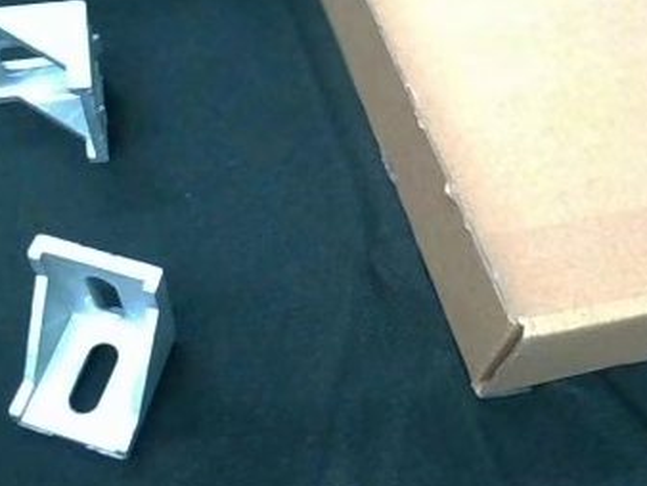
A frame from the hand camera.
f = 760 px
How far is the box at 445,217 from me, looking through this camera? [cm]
21.6cm

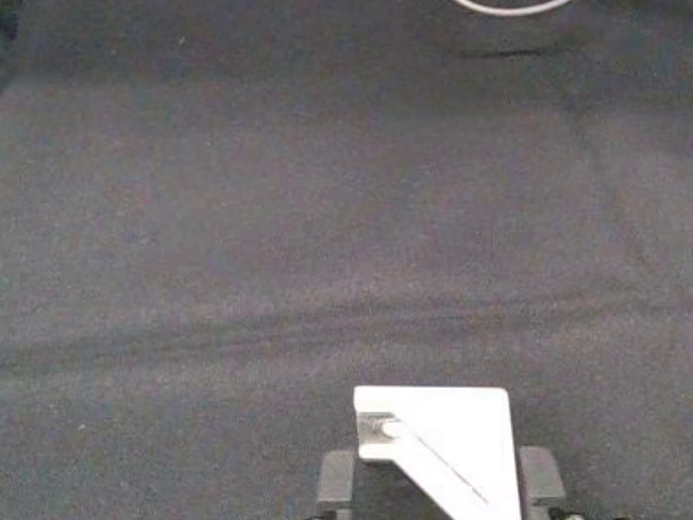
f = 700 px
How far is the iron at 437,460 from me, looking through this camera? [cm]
17.6cm

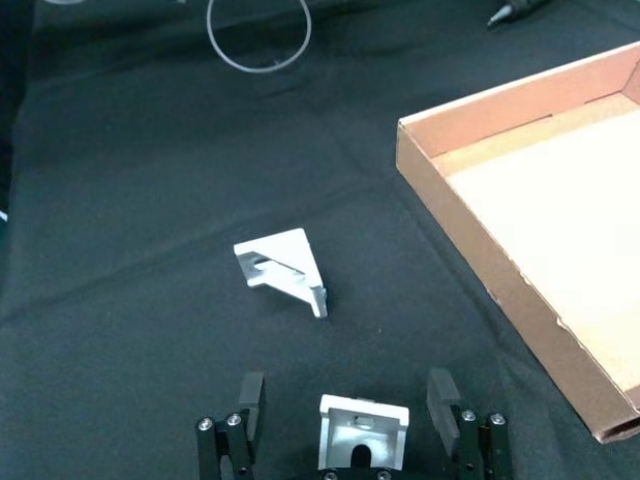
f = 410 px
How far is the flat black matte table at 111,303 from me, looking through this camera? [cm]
24.9cm

